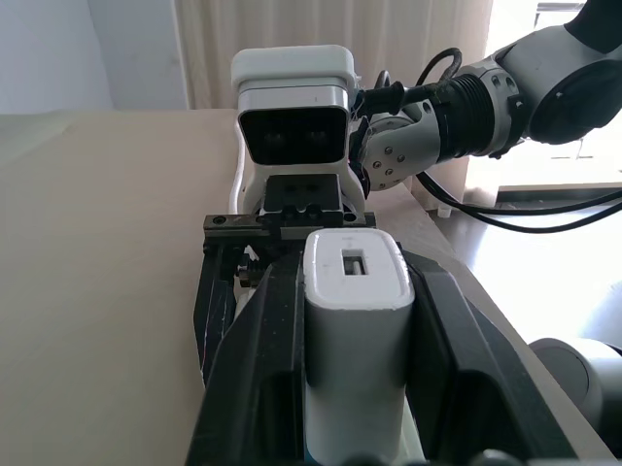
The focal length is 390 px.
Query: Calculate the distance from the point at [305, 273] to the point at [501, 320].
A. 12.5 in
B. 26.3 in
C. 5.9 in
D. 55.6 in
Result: C
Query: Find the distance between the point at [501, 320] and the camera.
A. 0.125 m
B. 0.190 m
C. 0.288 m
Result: B
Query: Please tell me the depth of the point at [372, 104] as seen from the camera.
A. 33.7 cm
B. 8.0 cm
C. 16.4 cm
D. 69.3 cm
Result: C
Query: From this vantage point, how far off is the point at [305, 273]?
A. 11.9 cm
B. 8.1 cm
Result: B
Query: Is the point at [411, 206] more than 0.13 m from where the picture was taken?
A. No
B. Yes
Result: B
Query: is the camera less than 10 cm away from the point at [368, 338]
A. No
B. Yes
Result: B
